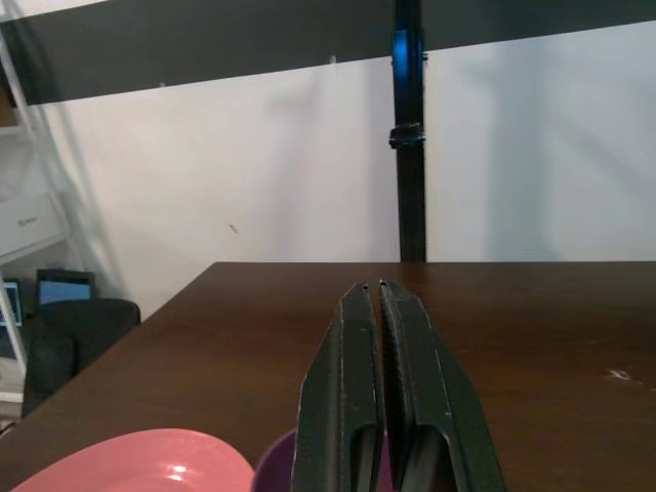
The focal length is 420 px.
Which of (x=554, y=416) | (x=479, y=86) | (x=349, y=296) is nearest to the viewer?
(x=349, y=296)

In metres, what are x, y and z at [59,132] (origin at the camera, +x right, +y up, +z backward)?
(-0.717, 0.291, -1.101)

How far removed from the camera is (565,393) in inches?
13.89

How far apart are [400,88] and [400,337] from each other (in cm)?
65.7

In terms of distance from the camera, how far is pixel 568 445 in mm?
303

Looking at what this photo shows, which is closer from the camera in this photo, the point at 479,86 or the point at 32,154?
the point at 479,86

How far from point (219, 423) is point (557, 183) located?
0.793 m

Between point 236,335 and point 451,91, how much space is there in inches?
25.29

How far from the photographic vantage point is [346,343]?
0.078 meters

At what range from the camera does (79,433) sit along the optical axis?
1.206ft

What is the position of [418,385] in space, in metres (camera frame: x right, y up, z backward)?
(0.015, -0.025, -0.070)

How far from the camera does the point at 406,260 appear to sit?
2.533 ft

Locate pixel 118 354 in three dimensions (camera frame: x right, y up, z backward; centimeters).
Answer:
(-24.4, -13.1, -48.0)

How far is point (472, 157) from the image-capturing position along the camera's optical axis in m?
0.865

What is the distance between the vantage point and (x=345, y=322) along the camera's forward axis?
0.084m

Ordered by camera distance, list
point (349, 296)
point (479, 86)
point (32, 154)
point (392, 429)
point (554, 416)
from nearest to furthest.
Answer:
point (392, 429) → point (349, 296) → point (554, 416) → point (479, 86) → point (32, 154)

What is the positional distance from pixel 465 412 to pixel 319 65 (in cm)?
90.1

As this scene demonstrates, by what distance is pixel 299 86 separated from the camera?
2.947 feet

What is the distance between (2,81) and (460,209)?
1.185 meters

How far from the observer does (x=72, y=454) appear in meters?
0.319

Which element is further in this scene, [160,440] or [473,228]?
[473,228]

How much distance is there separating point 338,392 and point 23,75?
1.351 m

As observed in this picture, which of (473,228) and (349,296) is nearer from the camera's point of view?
(349,296)
